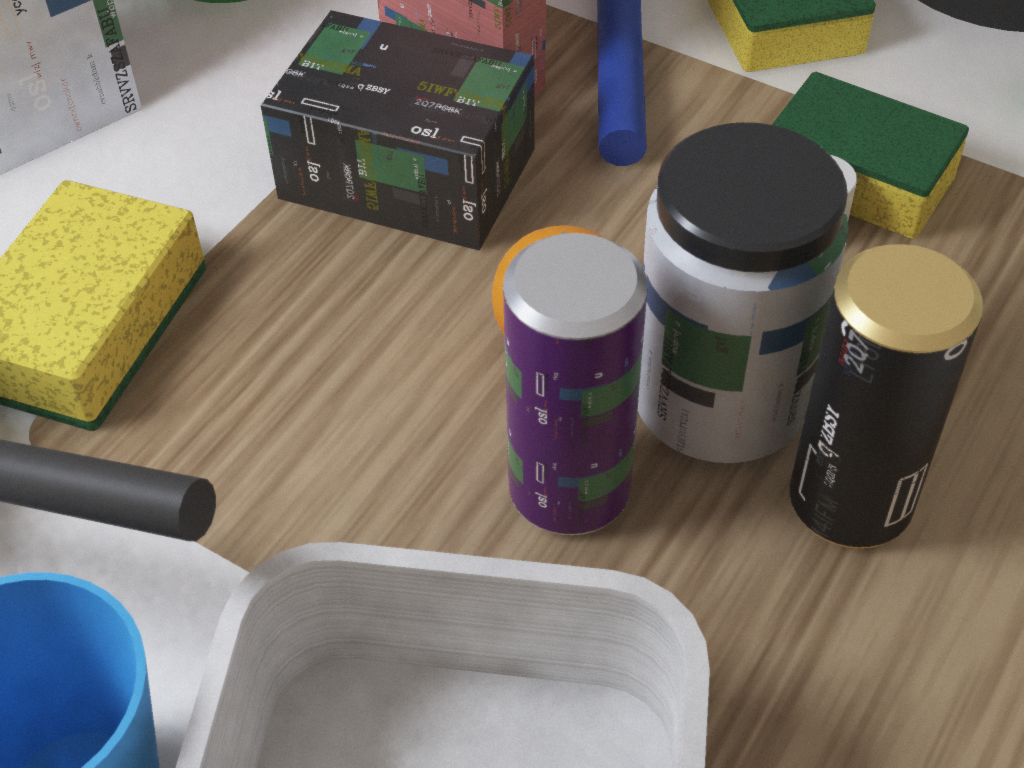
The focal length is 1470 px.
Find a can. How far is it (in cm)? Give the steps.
Pixel: (882, 392)
Edge pixels: (815, 373), (946, 418)
Span in the image = √((946 − 815)² + (418 − 373)²) = 139 px
Real span ≈ 5.2 cm
Depth = focal length × real span / span in the image = 1470 × 5.2 / 139 = 55.0 cm
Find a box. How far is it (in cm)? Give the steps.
Pixel: (402, 128)
Edge pixels: (270, 92), (528, 158)
Span in the image = √((528 − 270)² + (158 − 92)²) = 266 px
Real span ≈ 13.7 cm
Depth = focal length × real span / span in the image = 1470 × 13.7 / 266 = 75.7 cm
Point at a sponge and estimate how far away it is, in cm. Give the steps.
Pixel: (880, 149)
Edge pixels: (774, 121), (949, 185)
Span in the image = √((949 − 774)² + (185 − 121)²) = 186 px
Real span ≈ 9.4 cm
Depth = focal length × real span / span in the image = 1470 × 9.4 / 186 = 74.3 cm
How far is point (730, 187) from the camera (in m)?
0.56
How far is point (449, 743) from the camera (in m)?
0.56
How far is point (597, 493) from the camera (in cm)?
60.0
